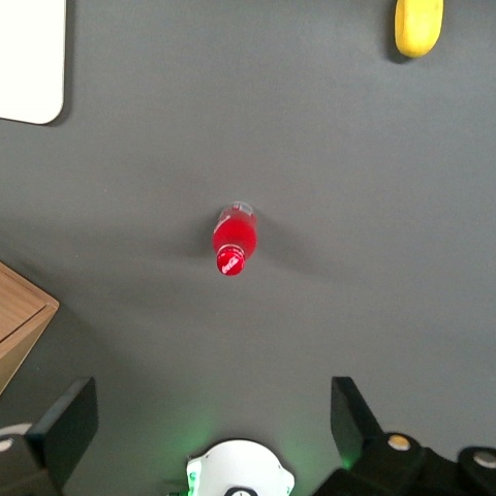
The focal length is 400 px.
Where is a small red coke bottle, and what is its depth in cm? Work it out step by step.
Location: (235, 233)
Edges: (212, 238), (256, 238)
Apparent size = 256 - 212 = 44 px
Real size ~ 5.1 cm
Distance = focal length * real size / apparent size = 400 * 5.1 / 44 = 46.4 cm
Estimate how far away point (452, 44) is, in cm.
48.7
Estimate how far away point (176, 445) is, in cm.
68.7
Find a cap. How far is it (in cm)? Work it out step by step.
Location: (230, 258)
Edges: (230, 245), (230, 275)
Apparent size = 275 - 245 = 30 px
Real size ~ 2.9 cm
Distance = focal length * real size / apparent size = 400 * 2.9 / 30 = 38.7 cm
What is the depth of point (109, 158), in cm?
54.6
